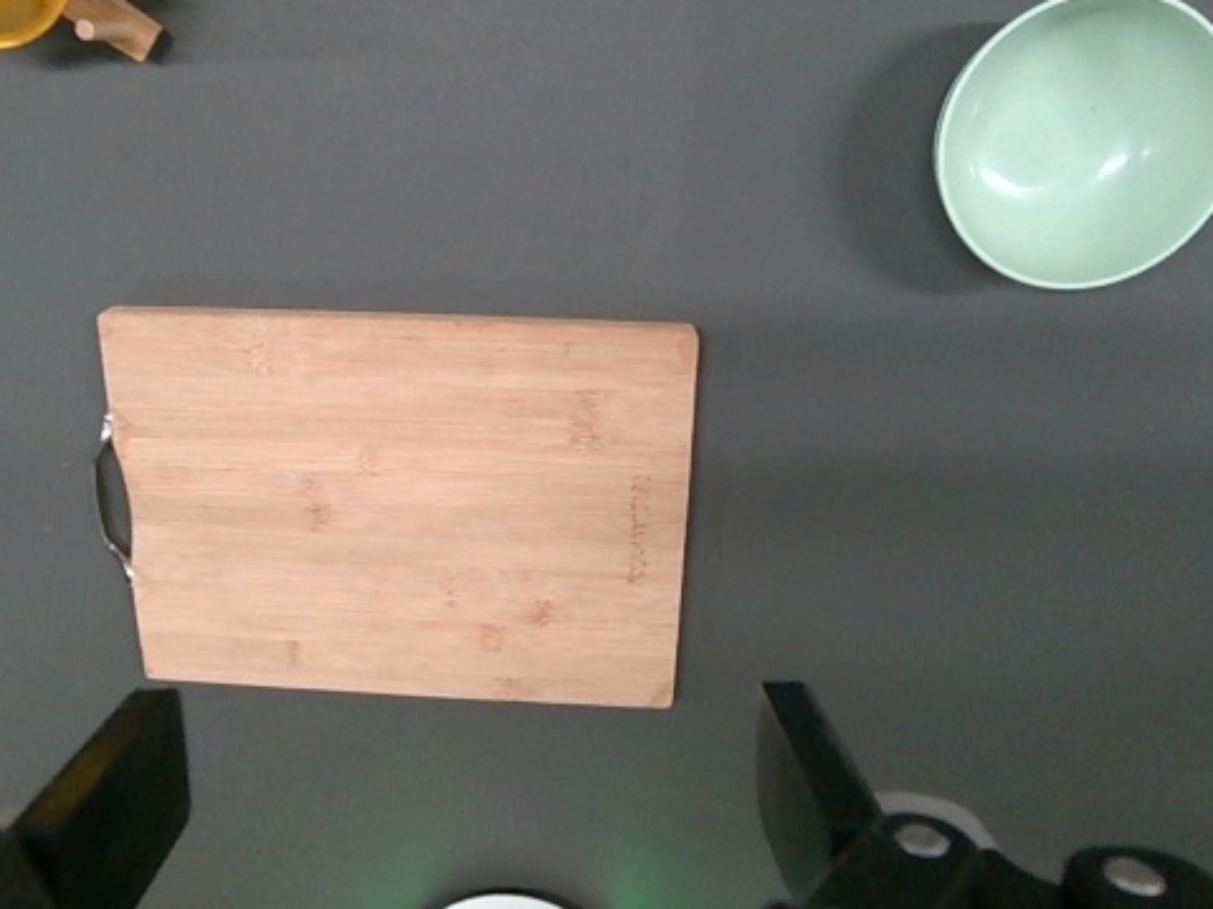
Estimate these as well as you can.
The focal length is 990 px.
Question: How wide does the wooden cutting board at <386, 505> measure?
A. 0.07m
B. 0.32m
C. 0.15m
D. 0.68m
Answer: B. 0.32m

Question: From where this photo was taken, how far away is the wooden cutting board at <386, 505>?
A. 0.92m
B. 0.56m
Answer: B. 0.56m

